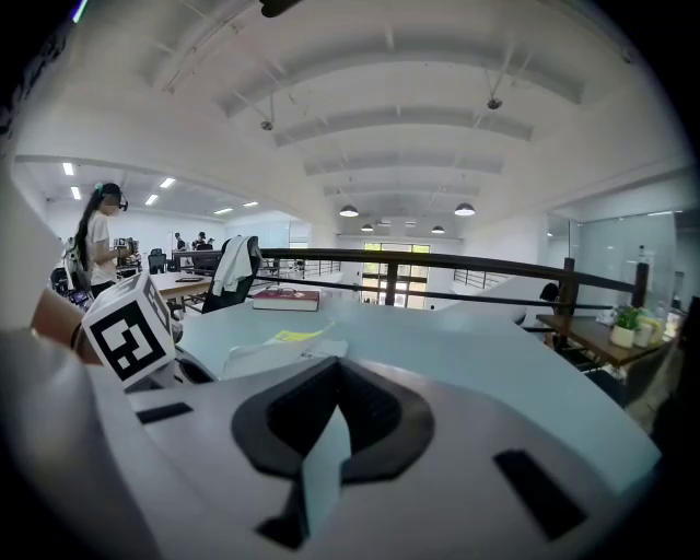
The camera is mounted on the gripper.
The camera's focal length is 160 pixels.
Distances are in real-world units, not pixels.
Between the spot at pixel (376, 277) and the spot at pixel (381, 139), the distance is 5.17 meters.
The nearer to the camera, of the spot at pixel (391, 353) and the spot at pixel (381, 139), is the spot at pixel (391, 353).
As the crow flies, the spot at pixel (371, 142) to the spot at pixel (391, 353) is 4.45 meters.
